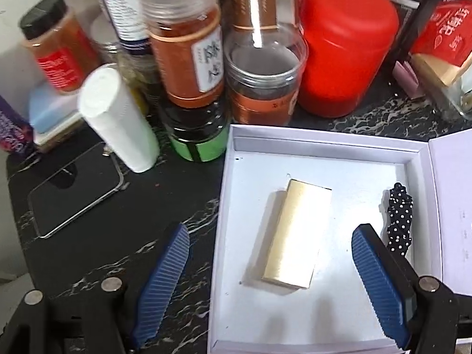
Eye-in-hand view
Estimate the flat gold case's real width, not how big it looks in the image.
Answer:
45 mm
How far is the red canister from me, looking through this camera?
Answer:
254 mm
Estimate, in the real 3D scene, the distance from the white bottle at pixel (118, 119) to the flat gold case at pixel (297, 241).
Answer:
194 mm
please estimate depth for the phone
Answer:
299 mm
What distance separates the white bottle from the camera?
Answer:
228 mm
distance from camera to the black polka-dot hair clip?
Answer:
286 mm
